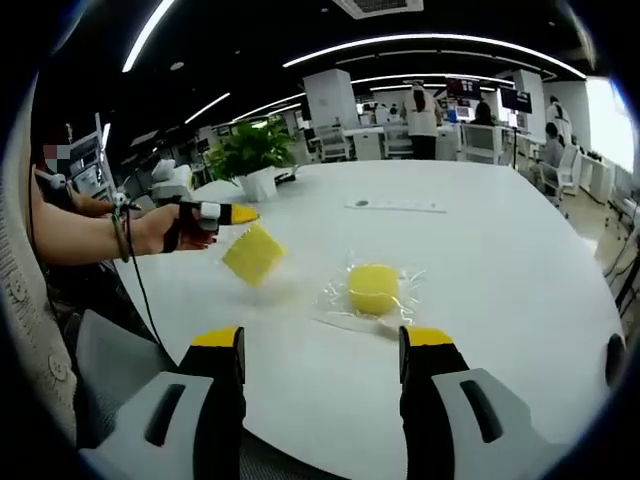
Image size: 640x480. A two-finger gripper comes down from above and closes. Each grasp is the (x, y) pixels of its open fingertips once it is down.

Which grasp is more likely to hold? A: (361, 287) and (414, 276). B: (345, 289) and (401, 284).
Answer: B

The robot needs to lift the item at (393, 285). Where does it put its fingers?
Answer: [[345, 295], [403, 290]]

